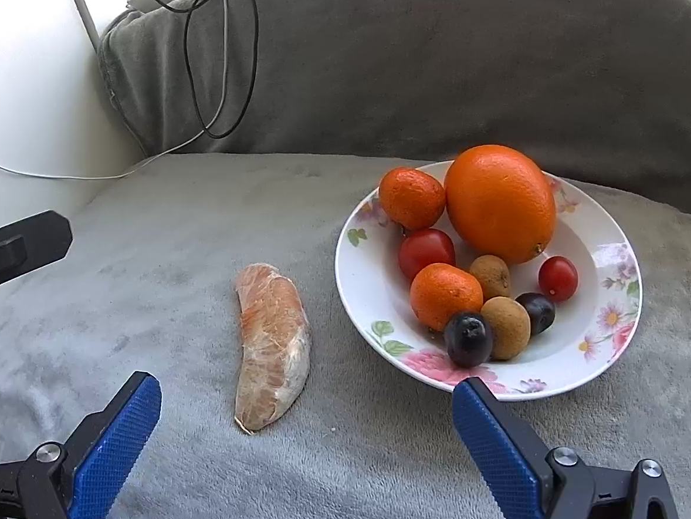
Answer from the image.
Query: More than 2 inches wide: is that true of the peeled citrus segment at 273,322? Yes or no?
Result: no
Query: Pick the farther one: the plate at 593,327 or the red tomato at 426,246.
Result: red tomato
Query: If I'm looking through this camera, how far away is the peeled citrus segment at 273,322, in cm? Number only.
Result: 18.6
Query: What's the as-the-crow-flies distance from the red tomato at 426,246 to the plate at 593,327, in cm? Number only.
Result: 10.2
